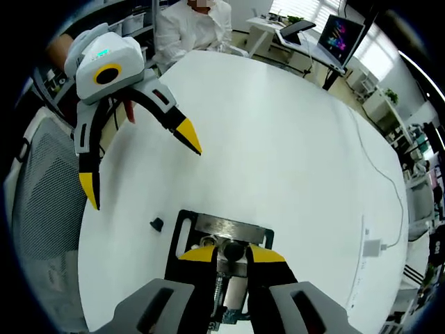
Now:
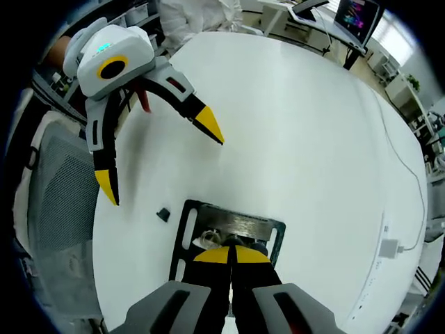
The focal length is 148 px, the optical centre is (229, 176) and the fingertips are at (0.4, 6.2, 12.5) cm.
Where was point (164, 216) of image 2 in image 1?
[157, 226]
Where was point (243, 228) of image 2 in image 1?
[237, 233]
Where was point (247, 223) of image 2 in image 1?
[241, 228]
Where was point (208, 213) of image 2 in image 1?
[205, 220]
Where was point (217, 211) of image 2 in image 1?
[213, 218]
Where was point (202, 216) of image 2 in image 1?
[201, 223]
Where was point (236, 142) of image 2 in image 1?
[221, 154]
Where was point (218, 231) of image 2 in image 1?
[215, 236]
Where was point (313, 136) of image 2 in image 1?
[293, 150]
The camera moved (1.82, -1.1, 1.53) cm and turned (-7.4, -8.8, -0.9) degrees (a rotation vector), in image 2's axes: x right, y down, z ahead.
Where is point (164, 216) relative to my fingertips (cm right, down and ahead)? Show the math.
Same point in image 1: (157, 226)
Lens distortion: too large to triangulate
Estimated depth ≈ 17.5 cm
Right of the camera ≈ -8.5 cm
Down from the camera ≈ 5.2 cm
From the fingertips = (right, down, depth) - fingertips = (-8.5, 5.2, 17.5) - (0.4, 6.2, 12.5) = (-8.9, -1.0, 5.0) cm
Between the fingers? no
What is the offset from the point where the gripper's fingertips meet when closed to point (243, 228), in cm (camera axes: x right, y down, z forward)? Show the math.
Same point in image 1: (237, 233)
Lens distortion: small
Without the rotation = (237, 233) rotated by (7.4, 8.8, 0.9) degrees = (259, 213)
Parallax in x = 259 - 243 = 16 px
Pixels from centre = 259 - 229 = 30 px
Depth = (focal length · move right - pixels from centre · move ahead) / parallax = (148 · 1.82 - 30 · 1.53) / 16 = (269.36 - 45.9) / 16 = 223.46 / 16 = 14.0 cm
Right of the camera ≈ 1.4 cm
Down from the camera ≈ 5.1 cm
From the fingertips = (right, down, depth) - fingertips = (1.4, 5.1, 14.0) - (0.4, 6.2, 12.5) = (1.0, -1.1, 1.5) cm
Between the fingers? maybe
